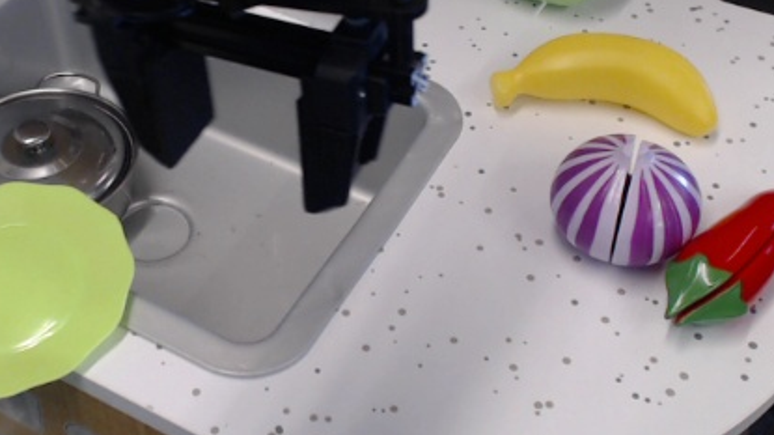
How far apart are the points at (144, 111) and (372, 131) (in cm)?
6.2
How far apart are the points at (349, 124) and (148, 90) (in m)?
0.06
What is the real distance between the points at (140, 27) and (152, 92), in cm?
2.1
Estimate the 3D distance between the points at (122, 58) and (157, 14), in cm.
1.5
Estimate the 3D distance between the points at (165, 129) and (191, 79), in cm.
1.7
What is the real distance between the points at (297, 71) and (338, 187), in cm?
3.7
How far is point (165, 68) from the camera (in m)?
0.31
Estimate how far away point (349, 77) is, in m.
0.27
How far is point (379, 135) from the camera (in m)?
0.30
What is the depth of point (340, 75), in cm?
26.5
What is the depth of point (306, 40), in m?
0.28
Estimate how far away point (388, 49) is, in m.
0.27
